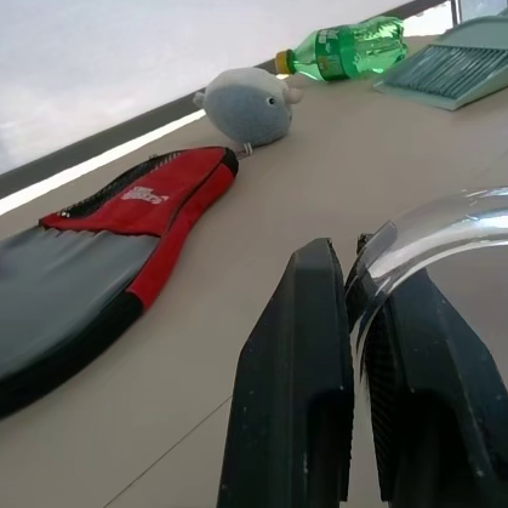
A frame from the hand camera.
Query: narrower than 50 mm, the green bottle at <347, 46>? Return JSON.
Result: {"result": false}
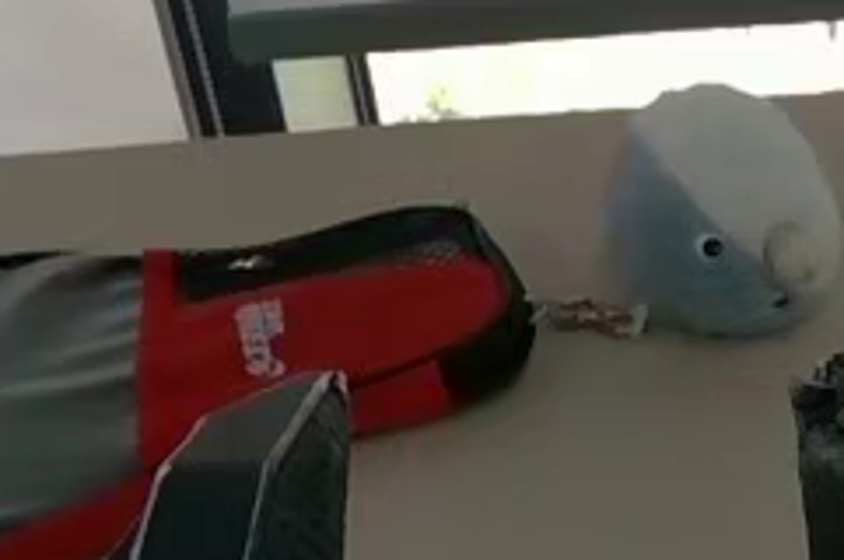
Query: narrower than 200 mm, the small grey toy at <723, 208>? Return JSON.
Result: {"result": true}
